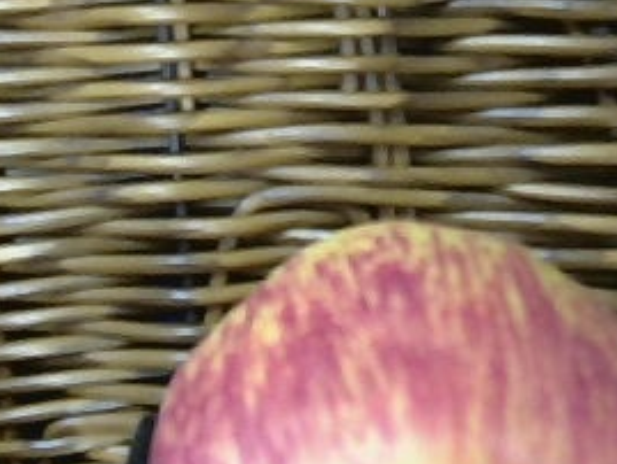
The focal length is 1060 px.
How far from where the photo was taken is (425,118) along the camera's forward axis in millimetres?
186

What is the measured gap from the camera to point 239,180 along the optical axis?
0.186 m

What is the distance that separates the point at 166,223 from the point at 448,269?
0.270 feet

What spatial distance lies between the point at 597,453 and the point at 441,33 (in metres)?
0.096

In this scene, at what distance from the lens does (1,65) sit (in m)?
0.185

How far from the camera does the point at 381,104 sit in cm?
18.1

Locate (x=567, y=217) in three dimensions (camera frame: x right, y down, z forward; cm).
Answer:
(4.4, -0.3, 18.3)

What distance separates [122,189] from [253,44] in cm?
3.4

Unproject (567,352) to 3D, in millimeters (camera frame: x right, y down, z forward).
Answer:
(26, 12, 109)

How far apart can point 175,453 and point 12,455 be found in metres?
0.093

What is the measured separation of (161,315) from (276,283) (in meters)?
0.075

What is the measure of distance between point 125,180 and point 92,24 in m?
0.028

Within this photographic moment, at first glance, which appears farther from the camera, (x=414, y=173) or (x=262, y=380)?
(x=414, y=173)

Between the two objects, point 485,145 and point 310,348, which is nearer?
point 310,348

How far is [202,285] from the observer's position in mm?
194

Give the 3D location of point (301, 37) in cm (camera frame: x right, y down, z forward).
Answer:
(-0.1, -3.3, 18.1)

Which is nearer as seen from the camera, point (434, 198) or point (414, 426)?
point (414, 426)

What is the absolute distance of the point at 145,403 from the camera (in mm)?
195

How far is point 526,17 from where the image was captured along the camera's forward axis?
0.182 meters

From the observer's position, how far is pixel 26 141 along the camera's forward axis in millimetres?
185

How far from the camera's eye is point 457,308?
110 mm
